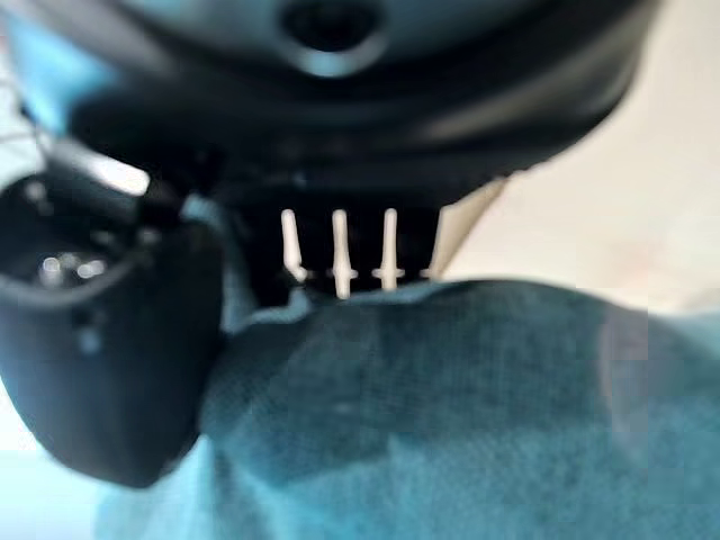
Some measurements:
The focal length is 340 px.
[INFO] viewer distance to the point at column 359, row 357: 7.2 centimetres
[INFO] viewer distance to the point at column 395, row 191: 6.9 centimetres
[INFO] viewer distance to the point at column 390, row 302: 8.0 centimetres
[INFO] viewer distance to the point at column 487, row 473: 6.2 centimetres
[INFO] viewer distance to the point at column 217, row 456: 7.2 centimetres
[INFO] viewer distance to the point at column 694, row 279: 29.7 centimetres
